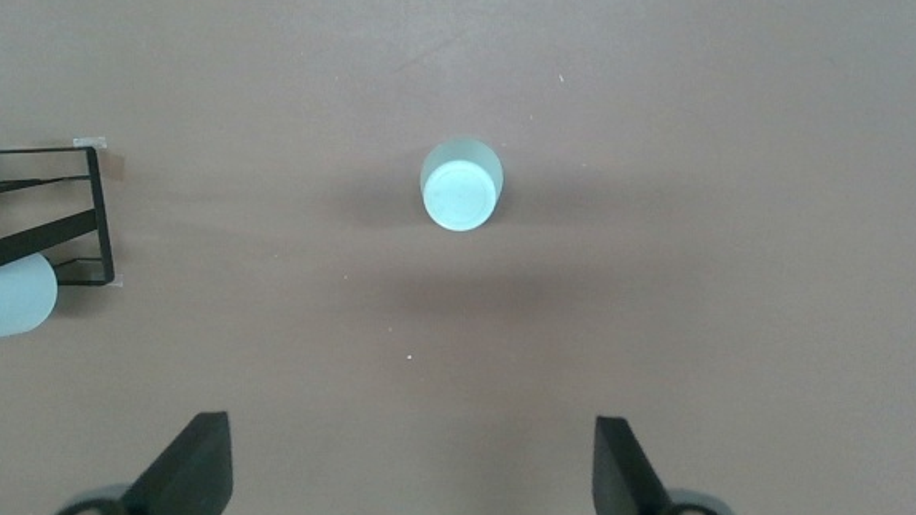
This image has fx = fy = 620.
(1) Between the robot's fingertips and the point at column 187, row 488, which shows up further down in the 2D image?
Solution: the point at column 187, row 488
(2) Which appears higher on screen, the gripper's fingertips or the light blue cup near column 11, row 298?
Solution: the light blue cup near column 11, row 298
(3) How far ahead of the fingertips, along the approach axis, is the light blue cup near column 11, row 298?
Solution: 30.2 cm
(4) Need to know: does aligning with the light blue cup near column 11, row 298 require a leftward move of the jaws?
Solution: yes
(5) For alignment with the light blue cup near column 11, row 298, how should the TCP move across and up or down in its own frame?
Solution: 32.8 cm left / 4.6 cm down
